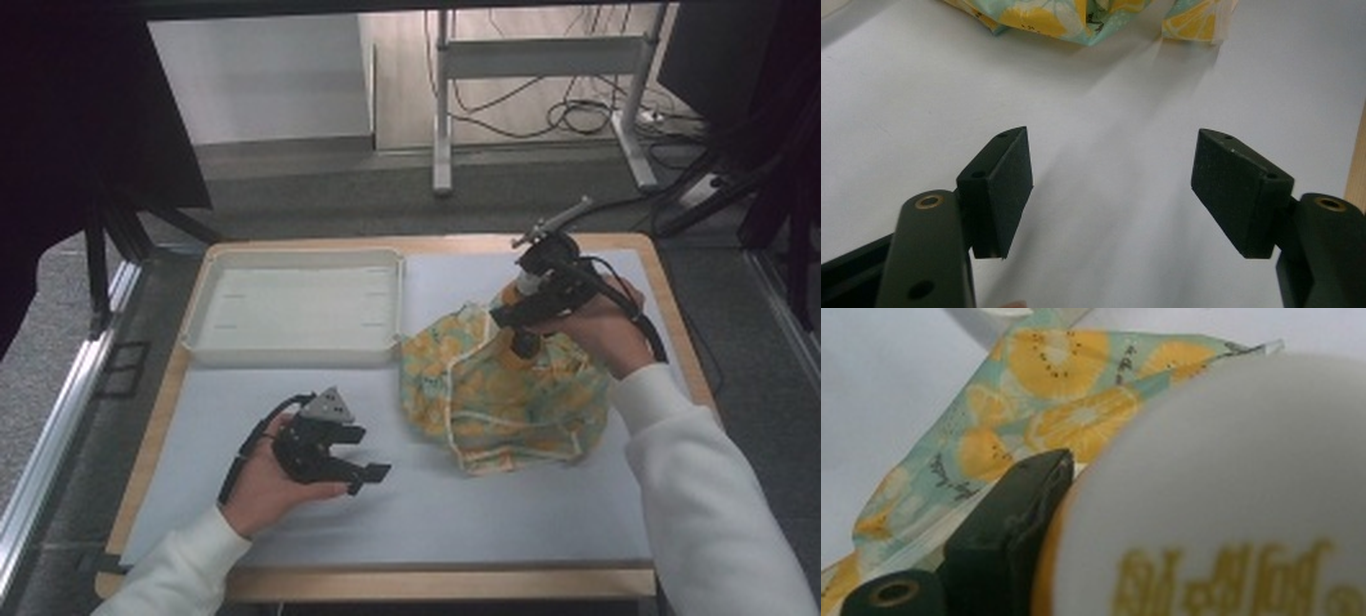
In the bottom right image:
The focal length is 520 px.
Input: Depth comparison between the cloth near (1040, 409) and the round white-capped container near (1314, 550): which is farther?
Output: The cloth is deeper.
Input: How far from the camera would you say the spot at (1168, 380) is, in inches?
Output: 9.0 inches from the camera.
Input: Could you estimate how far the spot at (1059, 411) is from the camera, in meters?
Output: It's about 0.234 meters away.
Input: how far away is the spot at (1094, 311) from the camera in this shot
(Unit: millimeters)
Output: That's 304 millimeters.
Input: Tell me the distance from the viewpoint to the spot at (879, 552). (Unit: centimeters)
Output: 19.6 centimeters from the camera.
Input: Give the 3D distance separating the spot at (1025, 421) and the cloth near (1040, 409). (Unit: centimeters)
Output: Straight line: 1.1 centimeters.
